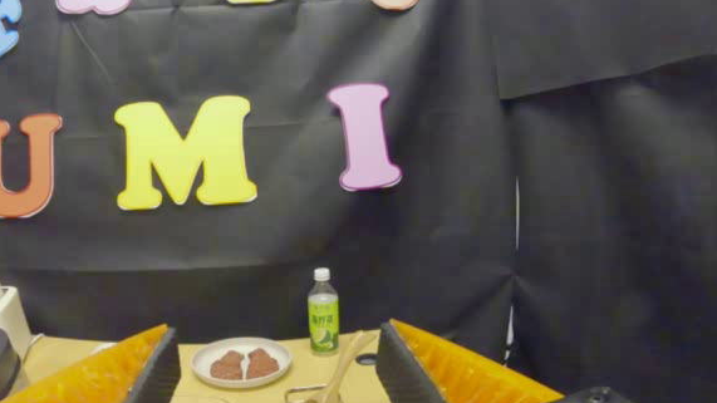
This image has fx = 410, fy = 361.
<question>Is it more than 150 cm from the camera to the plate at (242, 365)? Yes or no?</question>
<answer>no</answer>
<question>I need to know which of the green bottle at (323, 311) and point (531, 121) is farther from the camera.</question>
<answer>point (531, 121)</answer>
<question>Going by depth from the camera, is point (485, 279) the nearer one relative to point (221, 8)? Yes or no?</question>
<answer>no</answer>
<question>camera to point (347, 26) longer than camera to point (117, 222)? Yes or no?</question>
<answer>yes</answer>
